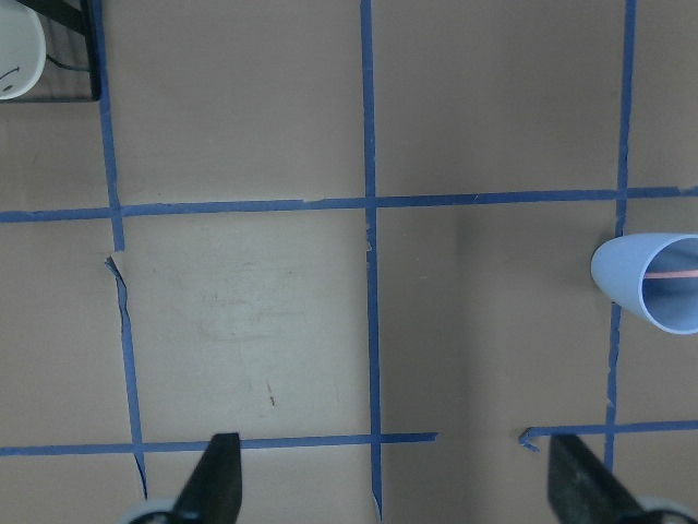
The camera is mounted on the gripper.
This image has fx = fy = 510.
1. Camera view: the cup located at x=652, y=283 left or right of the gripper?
Right
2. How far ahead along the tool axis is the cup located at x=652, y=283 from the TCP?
Approx. 0.320 meters
